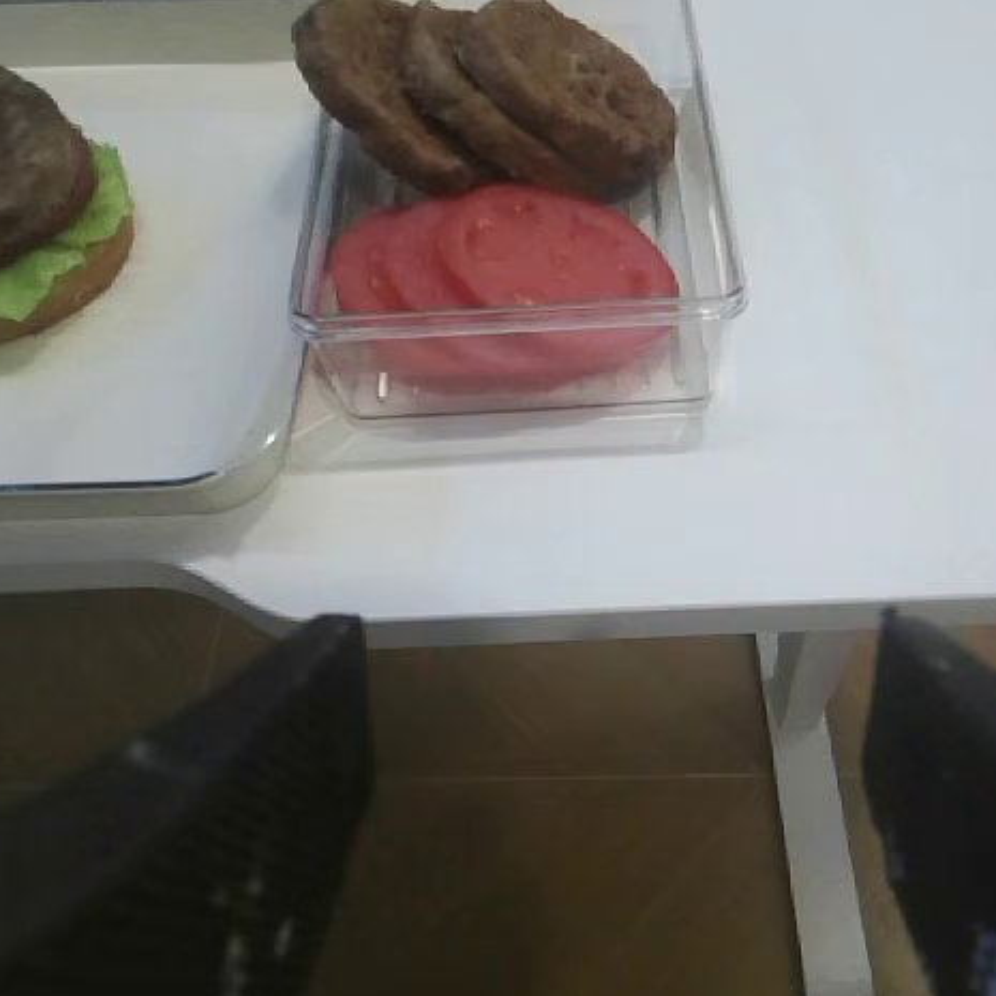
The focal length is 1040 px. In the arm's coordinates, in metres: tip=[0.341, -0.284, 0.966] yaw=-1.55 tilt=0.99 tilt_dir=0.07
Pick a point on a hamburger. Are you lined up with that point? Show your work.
Hamburger: pixel (33, 230)
Where the gripper would land if lowered vertically: (656, 954)
Error right in the image: about -0.201 m
Error up in the image: about 0.215 m
Image right, in the arm's axes = (cos(yaw), sin(yaw)) = (cos(-1.55), sin(-1.55)) = (0.021, -1.000)
Image up, in the arm's axes = (-sin(yaw), cos(yaw)) = (1.000, 0.021)
Move = error right * image right + error up * image up = -0.201 * (0.021, -1.000) + 0.215 * (1.000, 0.021) = (0.211, 0.206) m
Goal = tip + move = (0.341, -0.284) + (0.211, 0.206) = (0.552, -0.078) m
Distance to move = sqrt(0.211^2 + 0.206^2) = 0.295 m
Lined up (within 0.02 m)? 0.295 >= 0.02, so no
